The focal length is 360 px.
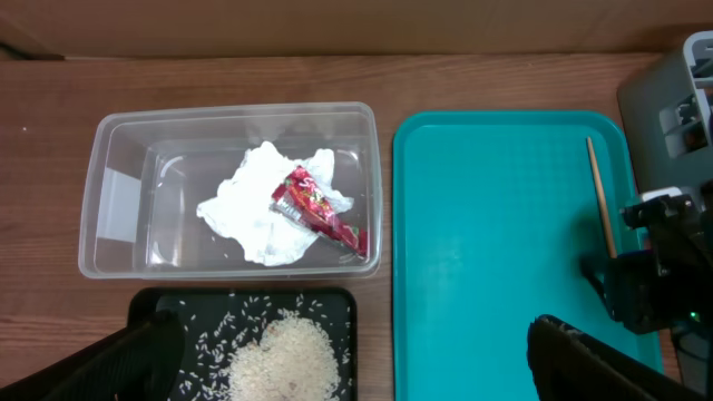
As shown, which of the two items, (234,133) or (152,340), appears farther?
(234,133)

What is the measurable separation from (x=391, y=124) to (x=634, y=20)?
13.10 inches

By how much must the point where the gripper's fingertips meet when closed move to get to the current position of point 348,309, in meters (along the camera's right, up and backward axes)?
(-0.011, -0.100, -0.355)

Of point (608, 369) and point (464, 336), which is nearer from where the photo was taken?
point (608, 369)

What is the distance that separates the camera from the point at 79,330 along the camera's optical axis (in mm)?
457

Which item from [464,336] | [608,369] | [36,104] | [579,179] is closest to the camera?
[608,369]

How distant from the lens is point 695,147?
395 mm

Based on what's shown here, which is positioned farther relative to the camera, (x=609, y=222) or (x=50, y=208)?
(x=50, y=208)

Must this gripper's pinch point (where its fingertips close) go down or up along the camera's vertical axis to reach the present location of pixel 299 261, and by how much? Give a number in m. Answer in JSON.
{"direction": "down", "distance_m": 0.042}

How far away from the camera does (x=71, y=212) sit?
49.5 centimetres

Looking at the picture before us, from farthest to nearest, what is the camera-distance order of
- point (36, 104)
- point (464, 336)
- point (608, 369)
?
point (36, 104) > point (464, 336) > point (608, 369)

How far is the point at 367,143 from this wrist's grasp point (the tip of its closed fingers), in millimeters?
326

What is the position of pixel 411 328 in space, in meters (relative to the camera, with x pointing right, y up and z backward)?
(0.066, -0.155, -0.441)

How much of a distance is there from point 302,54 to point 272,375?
1.441ft

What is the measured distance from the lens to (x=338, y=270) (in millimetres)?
396

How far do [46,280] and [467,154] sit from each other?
0.58 m

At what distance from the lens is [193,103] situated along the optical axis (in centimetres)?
52.6

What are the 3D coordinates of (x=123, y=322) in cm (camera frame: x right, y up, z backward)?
(-29.9, -15.4, -45.7)

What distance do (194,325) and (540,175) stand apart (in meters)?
0.49

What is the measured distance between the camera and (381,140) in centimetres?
49.8

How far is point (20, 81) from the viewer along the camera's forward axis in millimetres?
545

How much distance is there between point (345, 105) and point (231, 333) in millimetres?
310

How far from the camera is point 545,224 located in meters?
0.46

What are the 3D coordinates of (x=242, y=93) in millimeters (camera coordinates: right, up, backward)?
(-168, 158, -526)

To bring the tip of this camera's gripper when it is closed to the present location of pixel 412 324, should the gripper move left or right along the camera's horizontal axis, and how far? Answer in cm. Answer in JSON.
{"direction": "right", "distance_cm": 6.8}

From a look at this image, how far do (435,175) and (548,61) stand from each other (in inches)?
9.51

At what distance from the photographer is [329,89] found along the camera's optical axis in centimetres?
52.1
